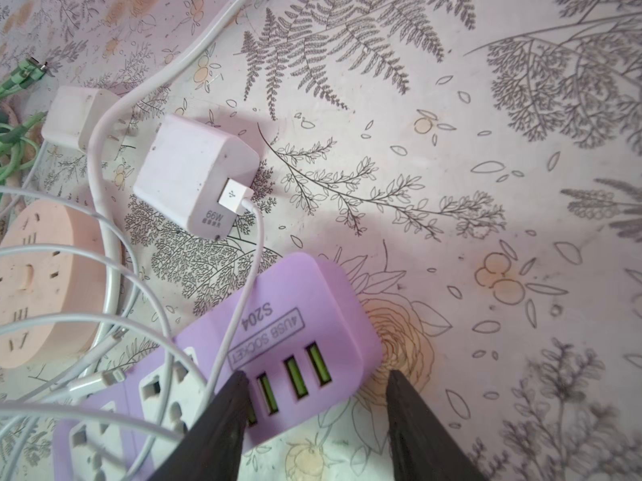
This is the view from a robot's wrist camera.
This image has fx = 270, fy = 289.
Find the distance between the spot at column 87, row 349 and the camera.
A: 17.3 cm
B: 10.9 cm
A
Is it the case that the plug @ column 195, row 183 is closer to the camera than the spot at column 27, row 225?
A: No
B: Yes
B
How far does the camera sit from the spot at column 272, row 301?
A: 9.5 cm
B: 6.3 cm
A
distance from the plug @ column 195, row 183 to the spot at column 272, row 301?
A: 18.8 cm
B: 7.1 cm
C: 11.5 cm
B
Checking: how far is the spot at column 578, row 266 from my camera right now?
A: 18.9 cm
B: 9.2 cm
B
